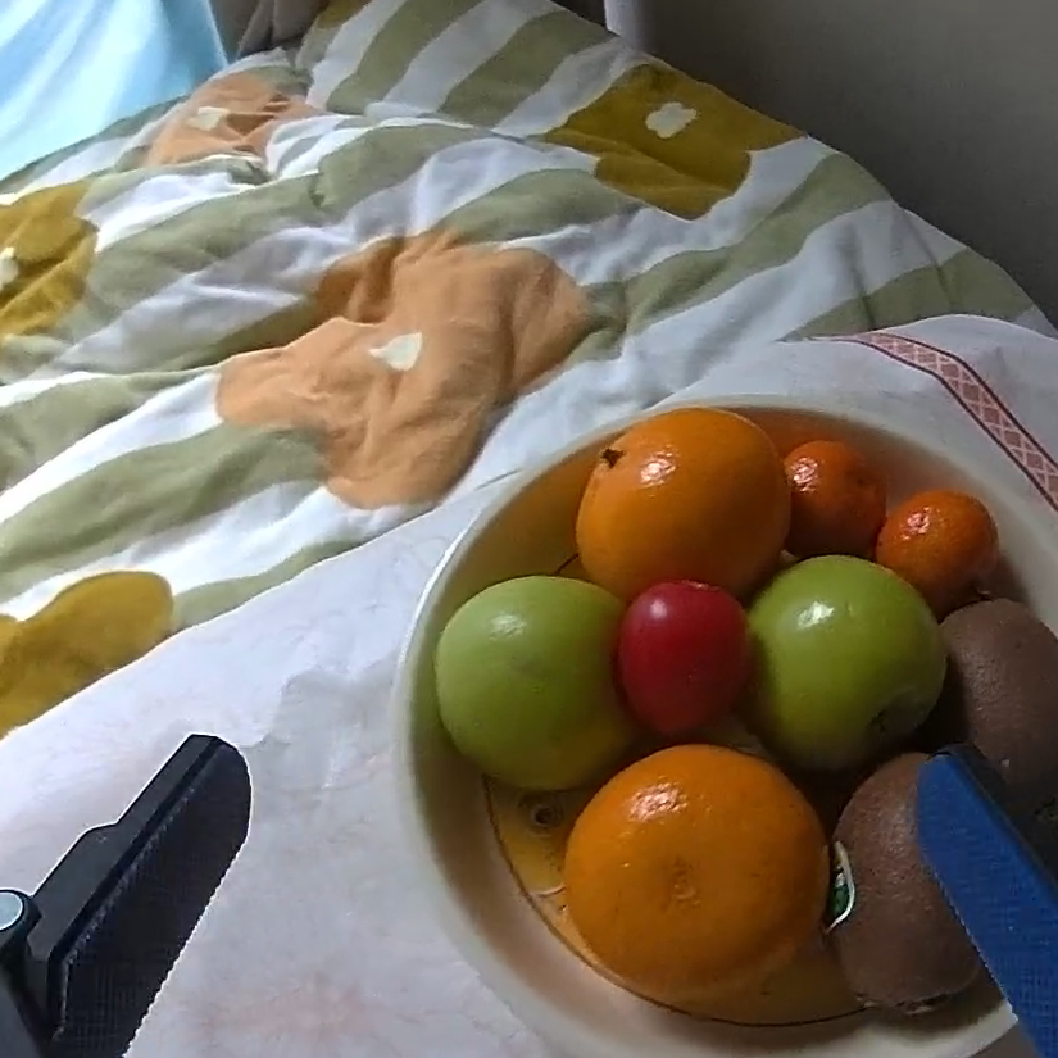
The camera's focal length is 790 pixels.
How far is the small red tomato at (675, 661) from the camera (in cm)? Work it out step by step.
True size ~ 3.2 cm
Edge pixels: (613, 661), (753, 661)
Size in pixels = 753 - 613 = 140 px
Depth = focal length * true size / size in pixels = 790 * 3.2 / 140 = 18.1 cm
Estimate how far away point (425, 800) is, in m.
0.175
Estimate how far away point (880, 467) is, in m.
0.235
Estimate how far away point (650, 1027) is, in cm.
15.3
